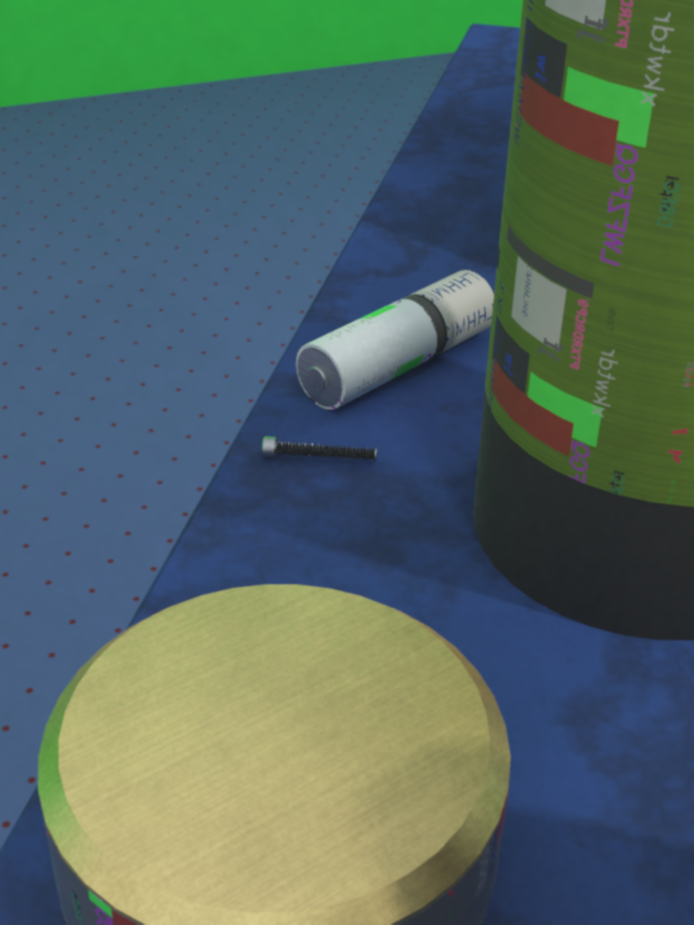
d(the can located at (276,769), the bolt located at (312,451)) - 14.4 centimetres
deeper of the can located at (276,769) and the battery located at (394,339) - the battery
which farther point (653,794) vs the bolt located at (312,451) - the bolt located at (312,451)
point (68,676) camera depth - 132.1 centimetres
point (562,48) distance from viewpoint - 23.6 centimetres
